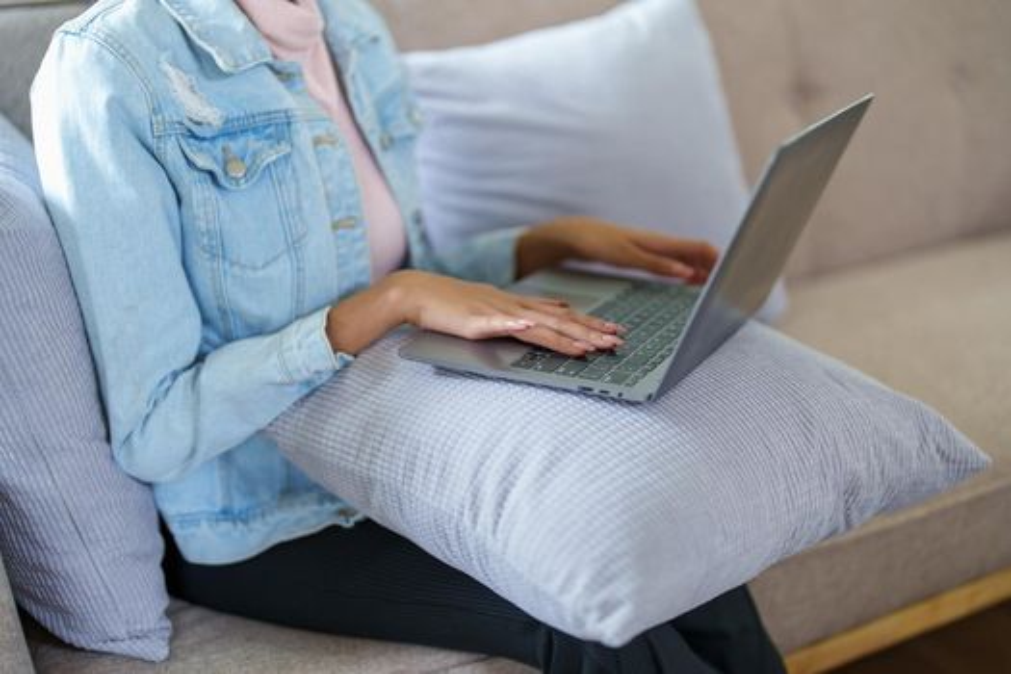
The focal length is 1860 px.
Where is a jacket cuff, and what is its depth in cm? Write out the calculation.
Pixel: (309, 351)
Opposite edges: (305, 382), (314, 312)
Size in the image = √((314 - 305)² + (382 - 312)²) = 71 px
True size ≈ 5.9 cm
Distance = focal length × true size / size in the image = 1860 × 5.9 / 71 = 154.6 cm
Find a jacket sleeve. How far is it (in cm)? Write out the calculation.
Pixel: (149, 276)
Opposite edges: (52, 45), (226, 449)
Size in the image = √((226 - 52)² + (449 - 45)²) = 440 px
True size ≈ 36.1 cm
Distance = focal length × true size / size in the image = 1860 × 36.1 / 440 = 152.6 cm
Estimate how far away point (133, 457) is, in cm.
156.5
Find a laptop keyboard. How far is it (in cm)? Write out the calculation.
Pixel: (640, 339)
Opposite edges: (518, 368), (698, 293)
Size in the image = √((698 - 518)² + (368 - 293)²) = 195 px
True size ≈ 16.8 cm
Distance = focal length × true size / size in the image = 1860 × 16.8 / 195 = 160.2 cm
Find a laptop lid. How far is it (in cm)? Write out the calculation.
Pixel: (763, 237)
Opposite edges: (659, 395), (871, 95)
Size in the image = √((871 - 659)² + (395 - 95)²) = 367 px
True size ≈ 29.5 cm
Distance = focal length × true size / size in the image = 1860 × 29.5 / 367 = 149.5 cm
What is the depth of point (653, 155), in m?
2.043
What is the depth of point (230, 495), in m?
1.653
